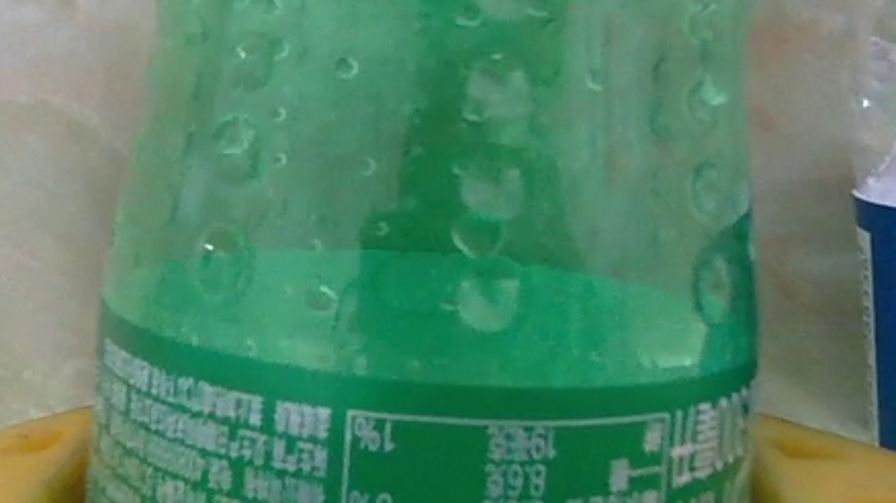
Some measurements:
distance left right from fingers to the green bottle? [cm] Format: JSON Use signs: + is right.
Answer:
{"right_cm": 0.1}
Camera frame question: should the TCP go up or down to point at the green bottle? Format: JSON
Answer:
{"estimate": "up"}
